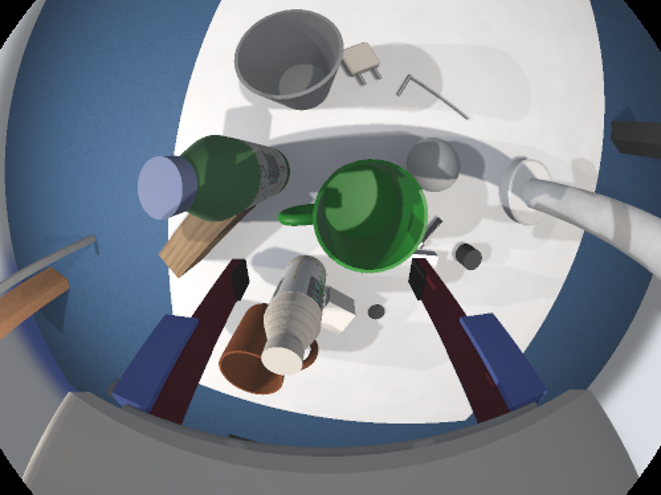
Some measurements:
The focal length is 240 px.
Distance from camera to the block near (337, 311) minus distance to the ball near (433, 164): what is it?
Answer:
Looks like 7.4 cm.
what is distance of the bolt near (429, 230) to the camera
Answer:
Around 26.2 cm.
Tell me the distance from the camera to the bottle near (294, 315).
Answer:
The camera is 17.9 cm from the bottle near (294, 315).
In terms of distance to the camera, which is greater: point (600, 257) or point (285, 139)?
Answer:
Point (600, 257).
